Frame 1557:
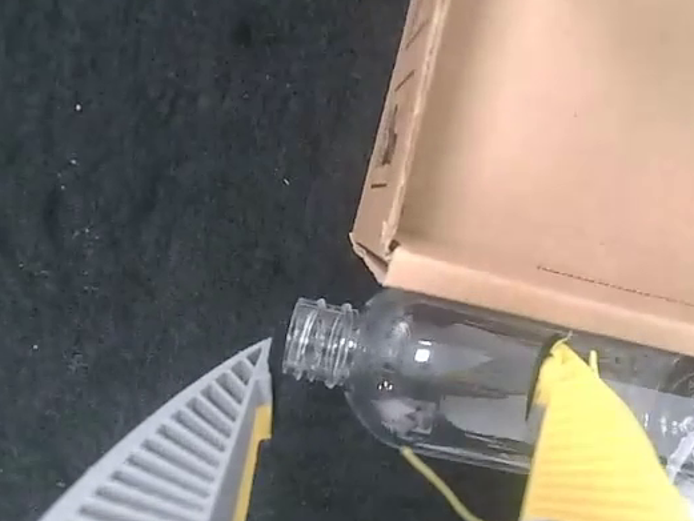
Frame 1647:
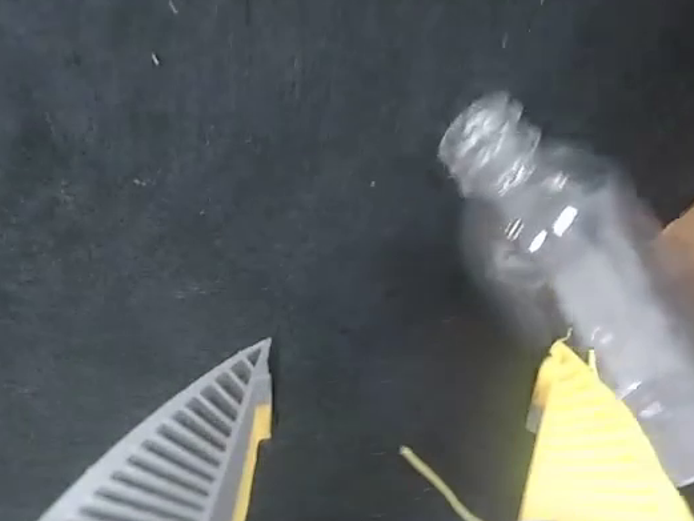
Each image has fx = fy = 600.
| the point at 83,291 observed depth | 16.8 centimeters |
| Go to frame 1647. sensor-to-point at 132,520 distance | 8.3 centimeters |
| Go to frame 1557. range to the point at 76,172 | 15.1 centimeters |
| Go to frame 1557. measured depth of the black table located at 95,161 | 15.1 centimeters |
